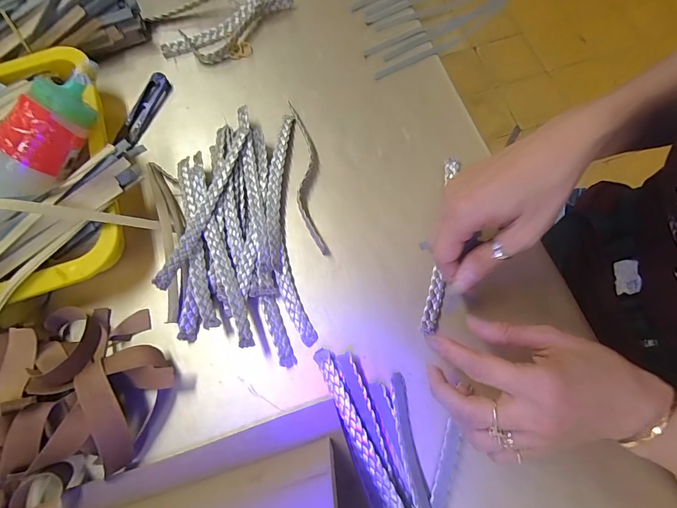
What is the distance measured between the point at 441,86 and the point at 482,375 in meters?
0.295

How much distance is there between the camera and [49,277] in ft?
0.994

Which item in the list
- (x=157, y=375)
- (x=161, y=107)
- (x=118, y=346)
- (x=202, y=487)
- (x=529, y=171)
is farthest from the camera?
(x=161, y=107)

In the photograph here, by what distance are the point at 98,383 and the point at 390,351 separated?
8.64 inches

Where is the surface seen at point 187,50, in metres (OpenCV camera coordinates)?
(-0.167, -0.226, 0.431)

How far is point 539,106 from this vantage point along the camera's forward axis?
1233mm

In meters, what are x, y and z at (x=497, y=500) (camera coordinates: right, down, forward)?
(0.117, 0.181, 0.256)

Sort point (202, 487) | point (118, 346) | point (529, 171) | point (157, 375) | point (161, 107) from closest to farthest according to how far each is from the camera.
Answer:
point (529, 171)
point (202, 487)
point (157, 375)
point (118, 346)
point (161, 107)

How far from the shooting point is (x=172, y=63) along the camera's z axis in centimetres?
42.9

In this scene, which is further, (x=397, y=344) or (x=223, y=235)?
(x=223, y=235)

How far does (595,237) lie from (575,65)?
124.3cm

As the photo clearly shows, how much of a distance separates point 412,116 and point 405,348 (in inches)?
9.17

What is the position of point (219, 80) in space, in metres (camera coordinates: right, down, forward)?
(-0.127, -0.187, 0.416)

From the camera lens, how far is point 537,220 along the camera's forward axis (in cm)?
23.4

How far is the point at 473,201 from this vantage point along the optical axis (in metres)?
0.237

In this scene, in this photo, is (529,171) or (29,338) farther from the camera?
(29,338)

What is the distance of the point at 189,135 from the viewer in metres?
0.392

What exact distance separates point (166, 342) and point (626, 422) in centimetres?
34.3

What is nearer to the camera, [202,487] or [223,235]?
[202,487]

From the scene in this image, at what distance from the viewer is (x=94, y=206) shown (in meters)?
0.313

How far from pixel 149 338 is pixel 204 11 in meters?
0.377

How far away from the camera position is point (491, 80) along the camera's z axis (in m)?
1.239

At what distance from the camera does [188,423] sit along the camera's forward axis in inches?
11.45
